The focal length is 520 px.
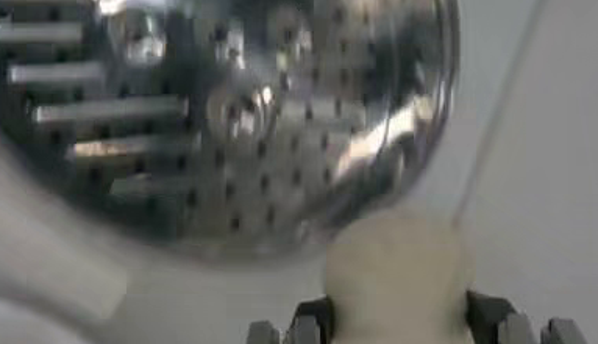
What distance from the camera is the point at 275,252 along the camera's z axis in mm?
302

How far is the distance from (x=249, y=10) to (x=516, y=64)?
44.3 cm

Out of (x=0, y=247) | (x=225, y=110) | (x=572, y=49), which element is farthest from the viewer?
(x=572, y=49)

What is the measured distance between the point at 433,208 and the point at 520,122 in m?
0.171

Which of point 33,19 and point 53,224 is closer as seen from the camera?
point 53,224

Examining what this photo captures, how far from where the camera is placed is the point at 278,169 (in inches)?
14.33

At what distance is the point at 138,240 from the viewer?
0.891 ft

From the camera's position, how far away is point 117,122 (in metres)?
0.329

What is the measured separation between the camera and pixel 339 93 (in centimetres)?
38.0

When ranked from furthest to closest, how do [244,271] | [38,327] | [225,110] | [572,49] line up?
[572,49], [244,271], [38,327], [225,110]

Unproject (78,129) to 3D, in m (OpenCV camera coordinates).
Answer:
(-0.125, -0.024, 0.321)

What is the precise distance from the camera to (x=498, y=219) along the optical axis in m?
0.574

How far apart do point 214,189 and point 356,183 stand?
94 millimetres

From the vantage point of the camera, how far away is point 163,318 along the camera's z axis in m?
0.467

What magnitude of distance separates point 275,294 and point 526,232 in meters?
0.277

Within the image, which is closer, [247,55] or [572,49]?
[247,55]

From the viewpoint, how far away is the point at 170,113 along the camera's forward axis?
341 millimetres

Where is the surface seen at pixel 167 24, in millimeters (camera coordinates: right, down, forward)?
(-81, -93, 346)

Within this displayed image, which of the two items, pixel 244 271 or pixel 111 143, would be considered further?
pixel 244 271

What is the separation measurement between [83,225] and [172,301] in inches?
8.80

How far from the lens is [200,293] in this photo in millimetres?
481

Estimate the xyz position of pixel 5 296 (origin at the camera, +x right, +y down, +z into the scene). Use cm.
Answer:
(-22.1, 9.5, 42.6)

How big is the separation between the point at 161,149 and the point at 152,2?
3.64 inches
